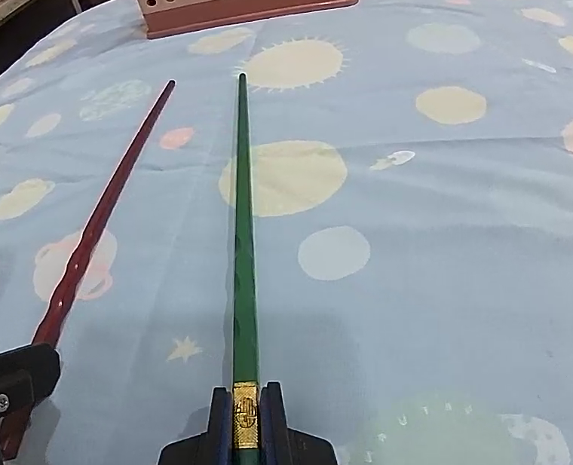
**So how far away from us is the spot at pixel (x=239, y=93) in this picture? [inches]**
Around 10.0 inches.

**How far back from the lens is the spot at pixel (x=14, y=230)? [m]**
Around 0.211 meters.

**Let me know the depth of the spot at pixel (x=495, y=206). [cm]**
Around 16.4 centimeters.

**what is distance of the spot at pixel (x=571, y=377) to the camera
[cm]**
Around 11.2 centimeters.

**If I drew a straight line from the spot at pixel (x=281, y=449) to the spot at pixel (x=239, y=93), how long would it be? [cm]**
Around 20.7 centimeters.

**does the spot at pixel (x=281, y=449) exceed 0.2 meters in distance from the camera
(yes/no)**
No.

